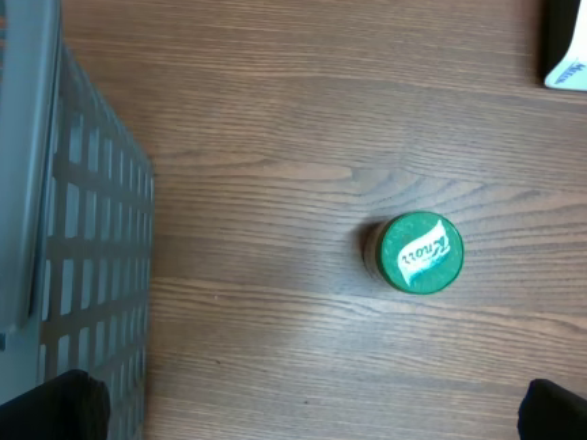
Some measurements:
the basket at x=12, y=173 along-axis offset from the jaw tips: 2.8 in.
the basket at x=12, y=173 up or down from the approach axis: Up.
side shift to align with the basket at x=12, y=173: 3.9 in left.
